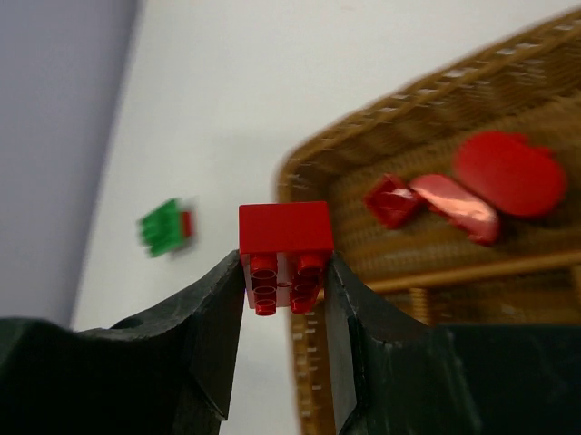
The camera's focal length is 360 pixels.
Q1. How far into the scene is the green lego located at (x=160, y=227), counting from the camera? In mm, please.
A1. 451 mm

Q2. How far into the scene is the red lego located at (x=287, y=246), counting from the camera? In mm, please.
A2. 122 mm

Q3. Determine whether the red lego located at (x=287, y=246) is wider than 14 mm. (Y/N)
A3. Y

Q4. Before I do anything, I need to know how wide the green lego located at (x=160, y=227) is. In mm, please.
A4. 58 mm

